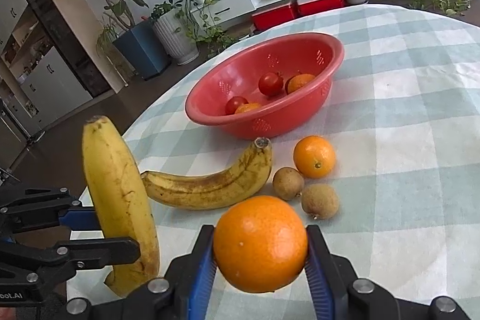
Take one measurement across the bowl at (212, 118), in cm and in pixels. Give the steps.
Real span ≈ 16.6 cm
Edges: (193, 122), (344, 56)
Span in the image = √((344 − 193)² + (122 − 56)²) = 165 px
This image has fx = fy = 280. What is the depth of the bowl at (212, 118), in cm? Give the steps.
Distance = focal length × real span ÷ span in the image = 280 × 16.6 ÷ 165 = 28.2 cm
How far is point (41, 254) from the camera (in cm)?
11.7
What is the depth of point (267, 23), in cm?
208.7
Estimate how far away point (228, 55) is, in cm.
57.7
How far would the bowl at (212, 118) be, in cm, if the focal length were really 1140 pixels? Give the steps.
Distance = focal length × real span ÷ span in the image = 1140 × 16.6 ÷ 165 = 114.7 cm
